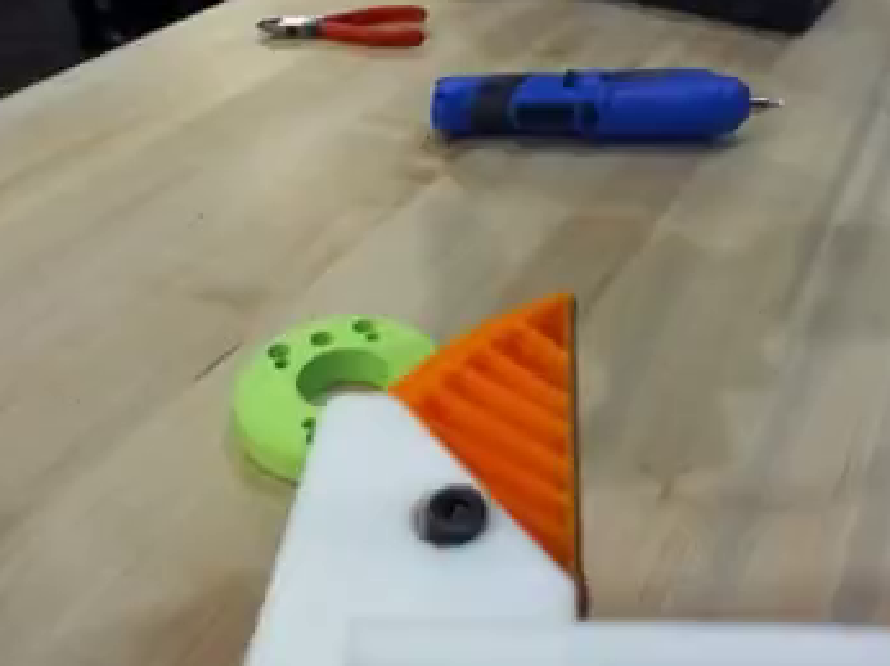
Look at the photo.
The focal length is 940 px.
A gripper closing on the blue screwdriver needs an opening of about 1.7 inches.
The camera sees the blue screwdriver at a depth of 23.2 inches.
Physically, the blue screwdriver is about 9.5 inches in length.
